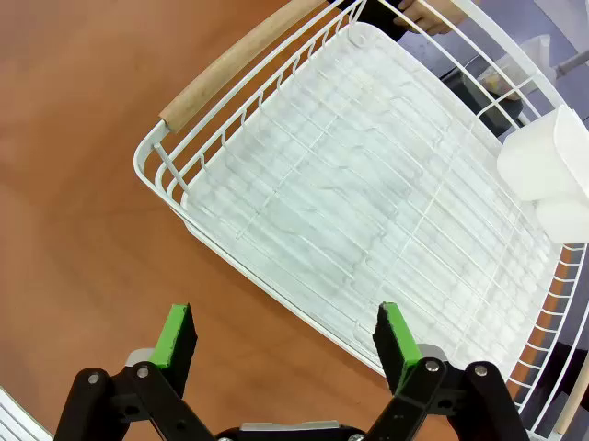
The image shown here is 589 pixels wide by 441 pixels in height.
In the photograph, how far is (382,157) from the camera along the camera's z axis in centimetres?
32.1

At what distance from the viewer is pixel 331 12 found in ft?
1.123

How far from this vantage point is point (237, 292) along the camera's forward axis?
286 millimetres

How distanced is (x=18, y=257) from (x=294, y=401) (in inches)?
11.99

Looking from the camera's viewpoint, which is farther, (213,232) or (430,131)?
(430,131)

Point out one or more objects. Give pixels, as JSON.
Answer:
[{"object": "pale wooden handle", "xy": [245, 59]}]

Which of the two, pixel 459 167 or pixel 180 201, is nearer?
pixel 180 201

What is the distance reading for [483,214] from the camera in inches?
13.39

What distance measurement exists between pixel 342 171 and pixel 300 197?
0.049m

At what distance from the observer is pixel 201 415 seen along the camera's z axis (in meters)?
0.267

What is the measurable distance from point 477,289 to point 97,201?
40.2cm

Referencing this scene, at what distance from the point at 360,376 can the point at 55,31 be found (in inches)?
20.34

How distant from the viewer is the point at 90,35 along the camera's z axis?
0.282m

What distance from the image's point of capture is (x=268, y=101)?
30.7 centimetres

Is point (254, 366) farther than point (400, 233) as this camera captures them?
No

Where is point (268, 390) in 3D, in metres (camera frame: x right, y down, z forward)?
(-0.025, 0.150, 0.280)

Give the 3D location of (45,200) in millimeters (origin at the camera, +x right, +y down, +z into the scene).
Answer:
(-243, -26, 259)

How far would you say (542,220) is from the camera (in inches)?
13.65
